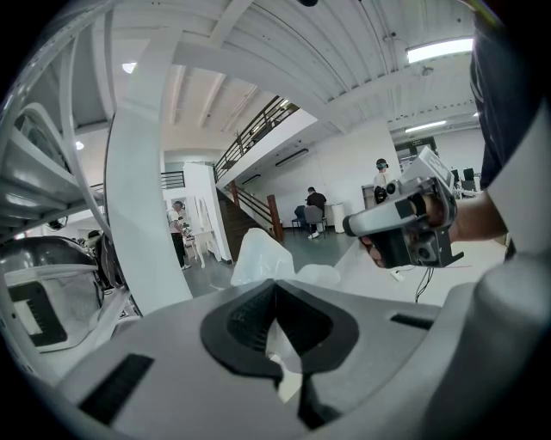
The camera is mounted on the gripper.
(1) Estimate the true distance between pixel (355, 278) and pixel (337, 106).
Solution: Measured point to point, pixel (355, 278) and pixel (337, 106) are 2.93 m apart.
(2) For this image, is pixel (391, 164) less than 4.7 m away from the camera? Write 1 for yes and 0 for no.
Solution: 1
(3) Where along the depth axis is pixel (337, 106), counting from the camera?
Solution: Judging by eye, pixel (337, 106) is 1.78 m from the camera.
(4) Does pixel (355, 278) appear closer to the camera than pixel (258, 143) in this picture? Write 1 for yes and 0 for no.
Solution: 1
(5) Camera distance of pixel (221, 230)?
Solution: Along the camera's viewing axis, pixel (221, 230) is 2.42 m out.
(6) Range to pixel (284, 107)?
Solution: Pixel (284, 107) is at a depth of 2.88 m.
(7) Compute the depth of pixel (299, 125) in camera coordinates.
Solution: The depth of pixel (299, 125) is 2.28 m.
